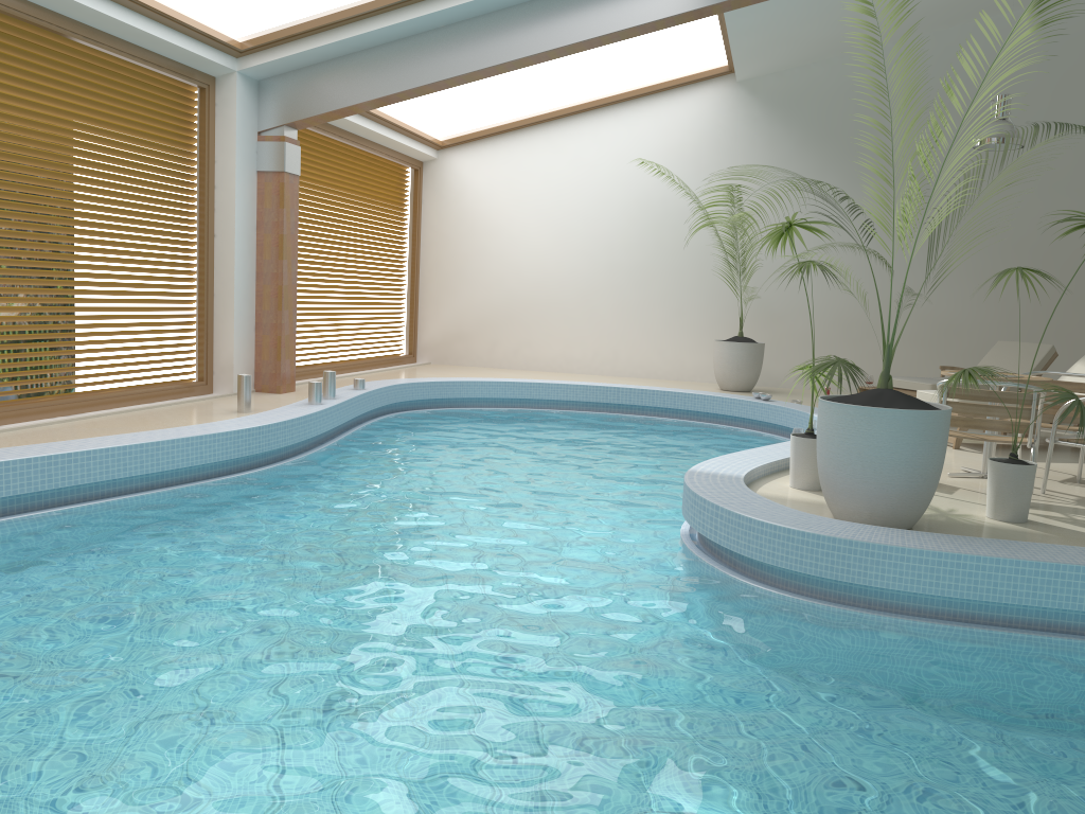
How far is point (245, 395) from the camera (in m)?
7.962
